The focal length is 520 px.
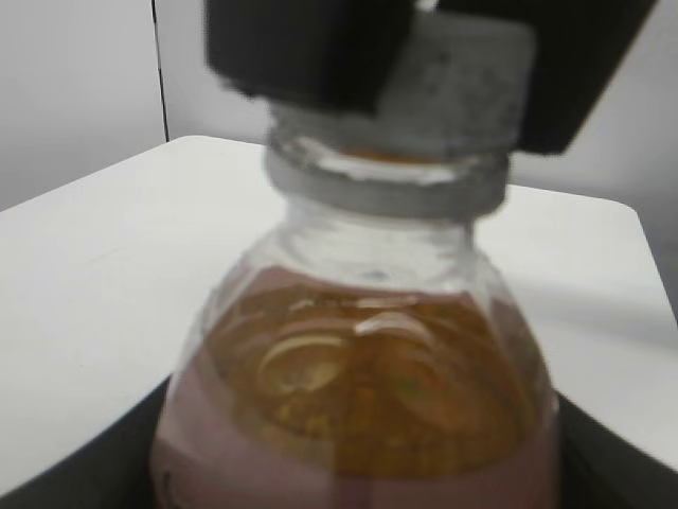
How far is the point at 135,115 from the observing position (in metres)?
0.64

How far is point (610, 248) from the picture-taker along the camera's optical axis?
441 millimetres

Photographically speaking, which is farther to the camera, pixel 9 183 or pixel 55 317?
pixel 9 183

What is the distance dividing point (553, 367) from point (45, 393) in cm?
27.8

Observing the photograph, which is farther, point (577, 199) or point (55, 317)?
point (577, 199)

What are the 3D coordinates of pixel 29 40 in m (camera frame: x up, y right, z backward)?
(0.187, -0.295, -0.500)

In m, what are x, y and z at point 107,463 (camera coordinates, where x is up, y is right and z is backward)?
(-0.033, -0.034, -0.077)

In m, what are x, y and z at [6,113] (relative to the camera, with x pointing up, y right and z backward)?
(0.117, -0.317, -0.501)

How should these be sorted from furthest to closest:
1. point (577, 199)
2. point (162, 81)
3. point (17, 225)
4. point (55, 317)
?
point (162, 81), point (577, 199), point (17, 225), point (55, 317)

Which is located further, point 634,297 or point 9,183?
point 9,183

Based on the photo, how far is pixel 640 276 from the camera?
1.324 ft

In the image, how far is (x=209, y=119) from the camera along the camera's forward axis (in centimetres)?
66.0

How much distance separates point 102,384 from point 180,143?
0.41 meters

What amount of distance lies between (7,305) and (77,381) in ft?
0.31

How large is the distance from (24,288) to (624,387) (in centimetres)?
37.6

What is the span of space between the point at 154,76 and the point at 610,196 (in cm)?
53.8

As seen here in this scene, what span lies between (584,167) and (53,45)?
1.785 feet

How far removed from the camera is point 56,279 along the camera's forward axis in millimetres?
363

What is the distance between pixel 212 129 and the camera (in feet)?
2.18

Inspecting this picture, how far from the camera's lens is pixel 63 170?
1.872 ft

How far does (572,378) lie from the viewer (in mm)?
298

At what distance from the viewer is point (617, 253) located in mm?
434

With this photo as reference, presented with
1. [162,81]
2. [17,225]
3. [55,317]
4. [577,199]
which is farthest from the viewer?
[162,81]
